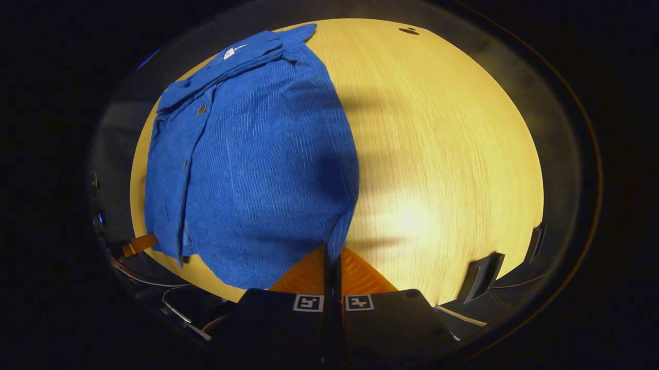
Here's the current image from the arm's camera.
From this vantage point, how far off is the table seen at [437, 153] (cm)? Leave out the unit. 13.9
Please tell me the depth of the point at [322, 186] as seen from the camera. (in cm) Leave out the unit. 13.8
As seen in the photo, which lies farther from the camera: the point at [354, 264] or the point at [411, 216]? point at [411, 216]
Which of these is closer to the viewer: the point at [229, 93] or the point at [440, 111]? point at [440, 111]
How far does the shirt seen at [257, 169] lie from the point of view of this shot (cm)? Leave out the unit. 14.6
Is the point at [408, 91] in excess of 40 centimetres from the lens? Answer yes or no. no
